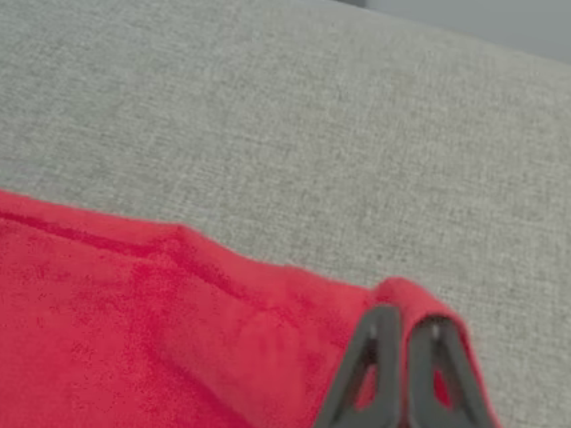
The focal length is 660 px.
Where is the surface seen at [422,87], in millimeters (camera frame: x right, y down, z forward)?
(49, -45, 233)

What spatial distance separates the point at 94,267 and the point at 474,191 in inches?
4.34

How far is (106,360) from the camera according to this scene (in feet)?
0.513

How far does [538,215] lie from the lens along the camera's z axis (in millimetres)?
194

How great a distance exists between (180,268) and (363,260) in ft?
0.157

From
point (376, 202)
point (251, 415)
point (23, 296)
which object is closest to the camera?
point (251, 415)

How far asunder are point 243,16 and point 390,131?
0.249 feet

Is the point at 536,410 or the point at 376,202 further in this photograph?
the point at 376,202

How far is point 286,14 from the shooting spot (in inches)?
10.20

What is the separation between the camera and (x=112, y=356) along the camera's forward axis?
0.514 ft

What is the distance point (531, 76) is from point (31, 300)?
0.624ft

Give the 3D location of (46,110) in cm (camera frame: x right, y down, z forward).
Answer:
(-6.8, -3.0, 21.0)

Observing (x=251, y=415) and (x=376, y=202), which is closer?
(x=251, y=415)

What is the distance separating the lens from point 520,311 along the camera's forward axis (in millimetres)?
172

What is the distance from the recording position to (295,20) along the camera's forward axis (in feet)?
0.837

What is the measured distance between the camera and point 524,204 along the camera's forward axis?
197mm

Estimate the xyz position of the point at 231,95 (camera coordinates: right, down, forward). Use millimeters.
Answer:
(-16, -38, 221)

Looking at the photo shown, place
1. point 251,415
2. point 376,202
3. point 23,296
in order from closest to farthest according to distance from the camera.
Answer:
point 251,415 → point 23,296 → point 376,202

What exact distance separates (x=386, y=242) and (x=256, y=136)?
5.3 centimetres

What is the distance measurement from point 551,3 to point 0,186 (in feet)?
1.478

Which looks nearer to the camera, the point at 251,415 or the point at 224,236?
the point at 251,415

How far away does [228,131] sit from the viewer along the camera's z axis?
209 millimetres

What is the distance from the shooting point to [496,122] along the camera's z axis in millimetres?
224
